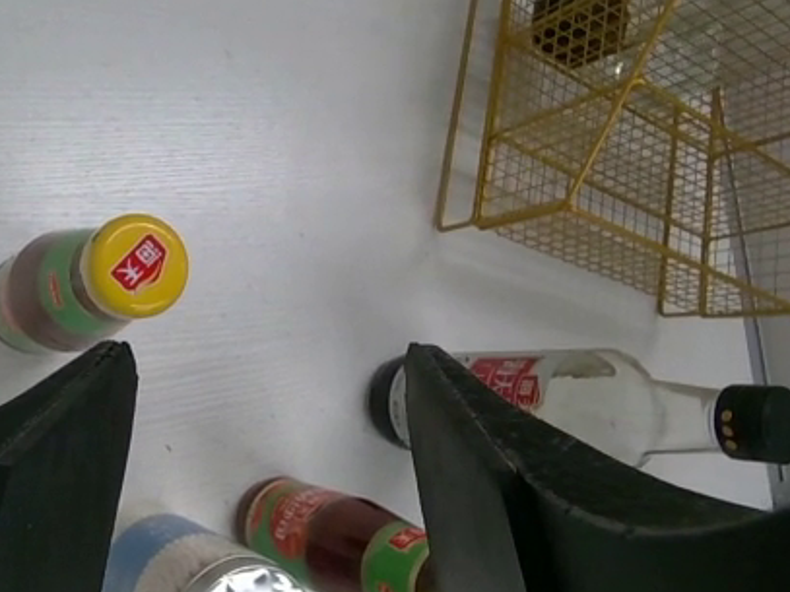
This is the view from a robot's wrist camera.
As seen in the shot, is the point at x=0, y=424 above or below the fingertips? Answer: below
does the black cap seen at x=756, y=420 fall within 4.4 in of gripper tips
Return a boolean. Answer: false
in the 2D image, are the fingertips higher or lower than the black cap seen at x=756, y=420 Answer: higher
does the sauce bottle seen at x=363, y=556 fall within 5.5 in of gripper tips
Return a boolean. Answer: false
